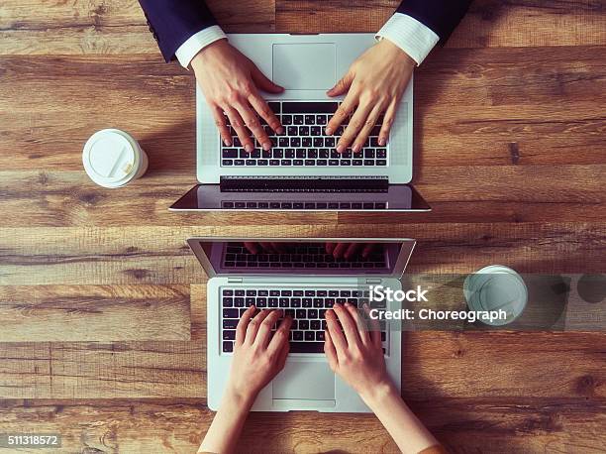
Q1. please estimate depth for the plastic coffee cup lid at 497,292
Use centimeters.
A1. 143 cm

Q2. Camera distance of the silver laptop at 304,139 (centimeters)?
A2. 142 cm

Q3. is the camera less than 300 cm away from the laptop keyboard at 291,305
Return a boolean.
A3. true

Q4. Any idea how far the white paper coffee cup at 114,158 is from the laptop keyboard at 291,305 (centimeters)?
A4. 36 cm

